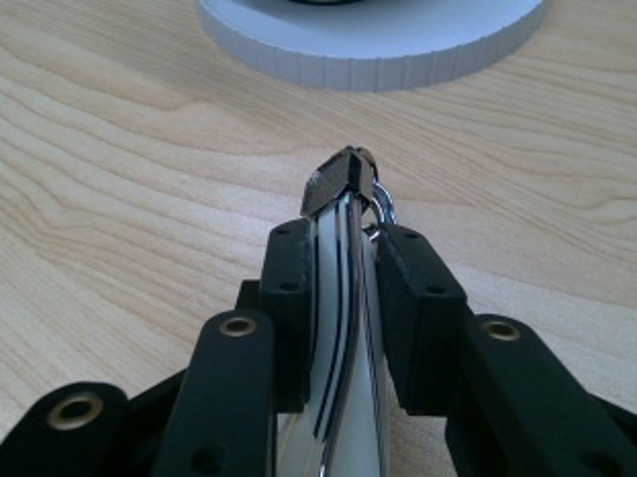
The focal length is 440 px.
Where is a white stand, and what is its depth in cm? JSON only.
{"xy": [370, 45], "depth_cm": 16.6}
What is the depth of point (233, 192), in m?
0.153
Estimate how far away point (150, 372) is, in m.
0.124
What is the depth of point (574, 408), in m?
0.055
